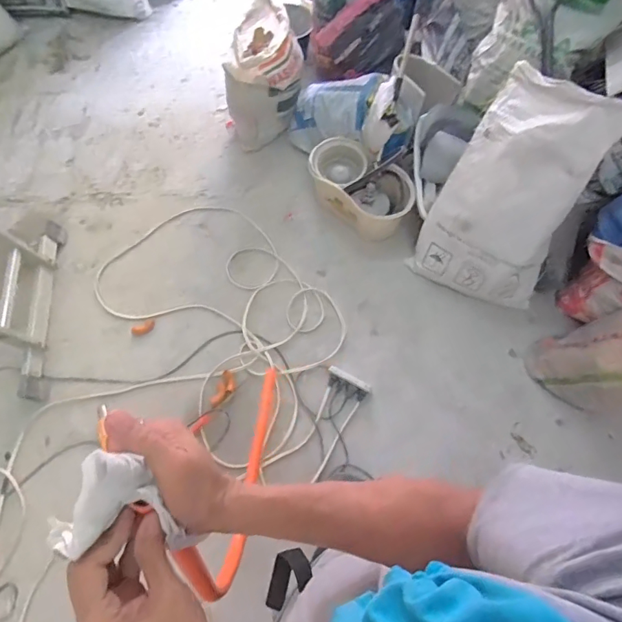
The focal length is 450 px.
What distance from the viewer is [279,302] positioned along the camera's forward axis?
1.716 meters

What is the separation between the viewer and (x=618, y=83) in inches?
56.11

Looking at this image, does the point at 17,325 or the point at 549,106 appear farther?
the point at 17,325

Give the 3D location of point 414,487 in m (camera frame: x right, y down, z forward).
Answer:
(0.095, 0.162, 0.409)

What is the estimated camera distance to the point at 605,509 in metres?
0.270

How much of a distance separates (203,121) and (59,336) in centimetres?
129.0

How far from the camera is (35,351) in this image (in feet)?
5.341

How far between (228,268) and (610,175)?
4.649 ft

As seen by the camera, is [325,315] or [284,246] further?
[284,246]

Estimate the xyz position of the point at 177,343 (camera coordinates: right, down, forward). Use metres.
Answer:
(-0.525, 0.126, 1.753)

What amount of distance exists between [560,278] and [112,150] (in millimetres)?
2154

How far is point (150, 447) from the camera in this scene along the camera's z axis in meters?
0.337

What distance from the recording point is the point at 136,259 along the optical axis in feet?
5.761

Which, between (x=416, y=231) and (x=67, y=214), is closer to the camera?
(x=416, y=231)

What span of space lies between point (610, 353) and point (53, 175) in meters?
2.589

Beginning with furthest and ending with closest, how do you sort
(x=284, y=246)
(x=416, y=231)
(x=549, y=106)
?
(x=284, y=246) → (x=416, y=231) → (x=549, y=106)

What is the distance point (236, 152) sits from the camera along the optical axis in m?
2.123

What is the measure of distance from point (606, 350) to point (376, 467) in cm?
78.5

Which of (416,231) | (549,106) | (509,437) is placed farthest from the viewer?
(416,231)

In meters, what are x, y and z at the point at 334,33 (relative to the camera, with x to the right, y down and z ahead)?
(0.105, -1.230, 1.980)

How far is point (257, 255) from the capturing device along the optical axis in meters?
1.830

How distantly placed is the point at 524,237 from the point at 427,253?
343mm

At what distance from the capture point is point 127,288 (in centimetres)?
176.1
